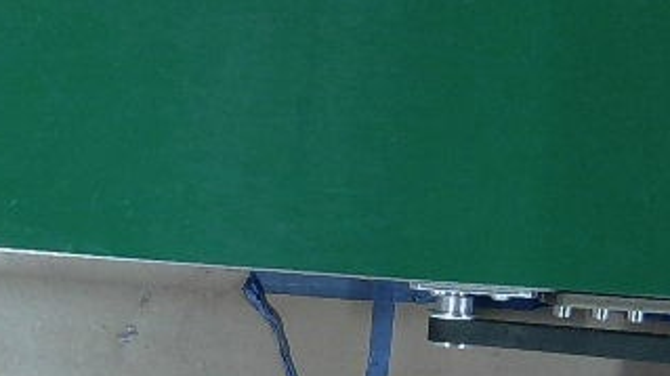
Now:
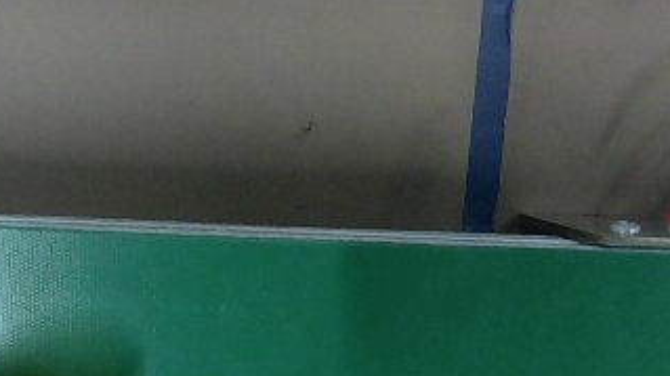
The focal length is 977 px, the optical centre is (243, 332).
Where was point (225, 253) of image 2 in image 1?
out of view
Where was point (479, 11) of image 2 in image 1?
out of view
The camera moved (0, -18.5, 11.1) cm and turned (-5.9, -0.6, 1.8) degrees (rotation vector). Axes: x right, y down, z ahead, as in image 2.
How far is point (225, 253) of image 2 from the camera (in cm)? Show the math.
In image 1: out of view, so can't triangulate
Estimated depth ≈ 23.8 cm
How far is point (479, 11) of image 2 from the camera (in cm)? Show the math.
In image 1: out of view, so can't triangulate
Estimated depth ≈ 29.2 cm
